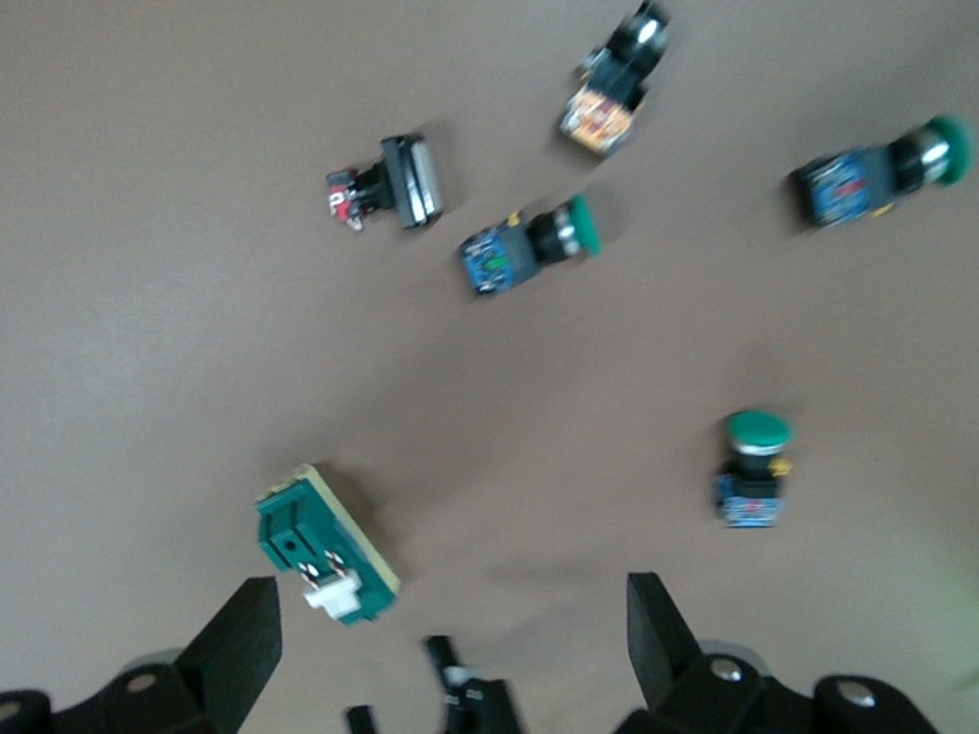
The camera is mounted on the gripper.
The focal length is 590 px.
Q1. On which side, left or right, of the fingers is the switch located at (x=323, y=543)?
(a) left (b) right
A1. (a)

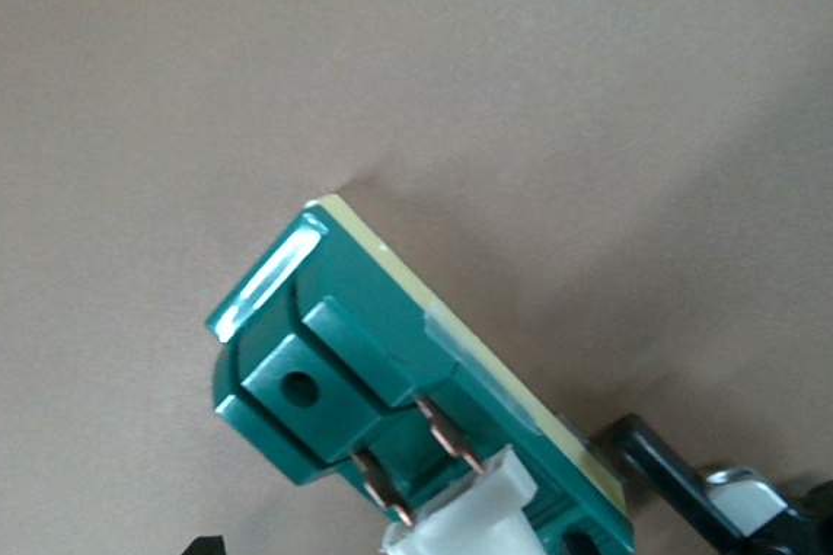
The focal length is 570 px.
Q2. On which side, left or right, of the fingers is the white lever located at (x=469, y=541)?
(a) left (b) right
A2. (b)

